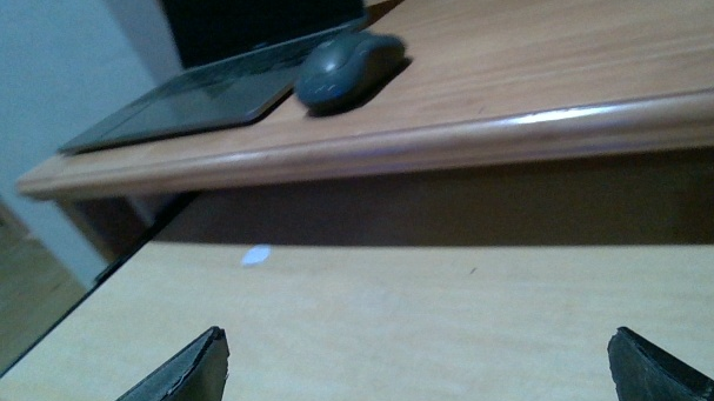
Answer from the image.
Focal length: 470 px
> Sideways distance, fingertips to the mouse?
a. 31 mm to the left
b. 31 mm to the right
a
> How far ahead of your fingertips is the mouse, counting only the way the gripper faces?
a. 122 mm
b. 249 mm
b
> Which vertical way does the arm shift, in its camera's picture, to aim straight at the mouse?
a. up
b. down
a
